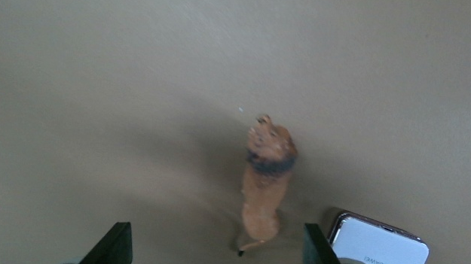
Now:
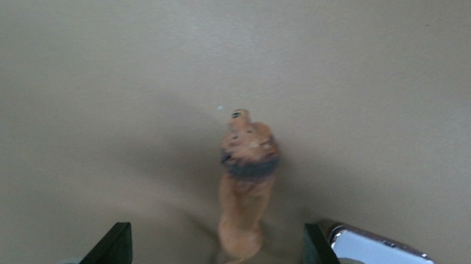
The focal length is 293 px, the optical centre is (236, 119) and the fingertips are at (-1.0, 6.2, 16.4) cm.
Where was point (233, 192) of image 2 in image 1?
[256, 185]
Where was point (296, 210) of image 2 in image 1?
[307, 199]
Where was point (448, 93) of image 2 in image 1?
[443, 97]
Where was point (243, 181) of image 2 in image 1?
[266, 176]
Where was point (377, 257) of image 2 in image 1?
[377, 241]
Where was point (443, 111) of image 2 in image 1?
[439, 113]
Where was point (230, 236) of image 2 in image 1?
[253, 221]
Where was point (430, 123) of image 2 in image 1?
[427, 124]
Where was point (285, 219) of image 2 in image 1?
[297, 206]
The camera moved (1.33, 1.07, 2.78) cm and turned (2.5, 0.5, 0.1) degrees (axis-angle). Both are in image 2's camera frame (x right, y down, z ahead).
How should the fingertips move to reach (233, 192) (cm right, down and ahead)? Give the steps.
Match in image 1: (256, 185)
Lens distortion: small
Corrected for the turn = (256, 185) rotated by (-2.5, -0.5, -0.1) degrees = (254, 199)
Parallax in x = 254 − 233 = 21 px
Pixels from centre = 254 − 236 = 18 px
Depth = (focal length × move right − pixels from centre × move ahead) ÷ parallax = (293 × 1.33 − 18 × 2.78) ÷ 21 = (389.69 − 50.04) ÷ 21 = 339.65 ÷ 21 = 16.2 cm
Right of the camera = (x − centre x) × depth ÷ focal length = (233 − 236) × 16.2 ÷ 293 = -0.2 cm
Down from the camera = (y − centre y) × depth ÷ focal length = (192 − 119) × 16.2 ÷ 293 = 4.0 cm
Offset = (right, down, depth) − fingertips = (-0.2, 4.0, 16.2) − (-1.0, 6.2, 16.4) = (0.8, -2.2, -0.2) cm
Is that point where the fingertips would close? no
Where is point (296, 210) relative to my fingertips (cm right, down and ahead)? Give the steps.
Match in image 1: (307, 199)
Lens distortion: small
Corrected for the turn = (307, 199) rotated by (-2.5, -0.5, -0.1) degrees = (305, 213)
Parallax in x = 305 − 296 = 9 px, too small to triangulate
Estimated depth ≈ 22.1 cm
Right of the camera = (x − centre x) × depth ÷ focal length = (296 − 236) × 22.1 ÷ 293 = 4.5 cm
Down from the camera = (y − centre y) × depth ÷ focal length = (210 − 119) × 22.1 ÷ 293 = 6.9 cm
Offset = (right, down, depth) − fingertips = (4.5, 6.9, 22.1) − (-1.0, 6.2, 16.4) = (5.5, 0.7, 5.7) cm
Is that point where the fingertips would close? no
